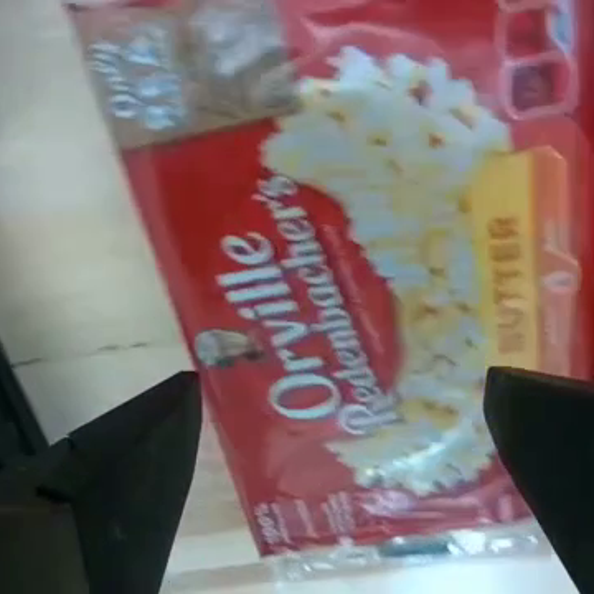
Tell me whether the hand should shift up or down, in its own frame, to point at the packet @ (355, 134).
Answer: up
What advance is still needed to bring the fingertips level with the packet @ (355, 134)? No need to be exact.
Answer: 17mm
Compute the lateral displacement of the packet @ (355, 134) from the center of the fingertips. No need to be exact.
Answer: right by 3mm
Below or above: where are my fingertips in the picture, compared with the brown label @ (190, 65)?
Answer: below
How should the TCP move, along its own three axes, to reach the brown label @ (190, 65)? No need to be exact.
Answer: left by 30mm, up by 63mm, forward by 15mm
